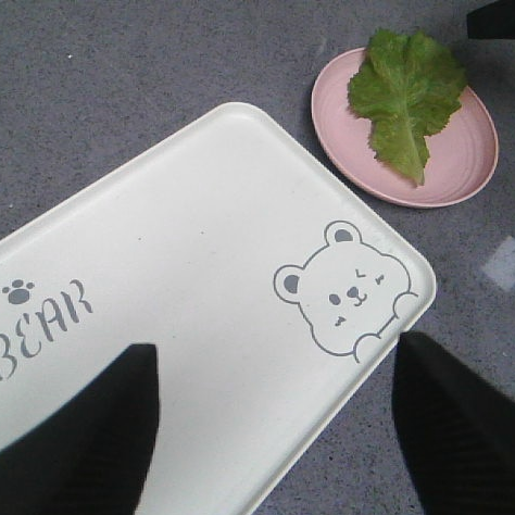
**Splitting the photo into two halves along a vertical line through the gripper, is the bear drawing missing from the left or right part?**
left

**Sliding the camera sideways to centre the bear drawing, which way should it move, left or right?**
right

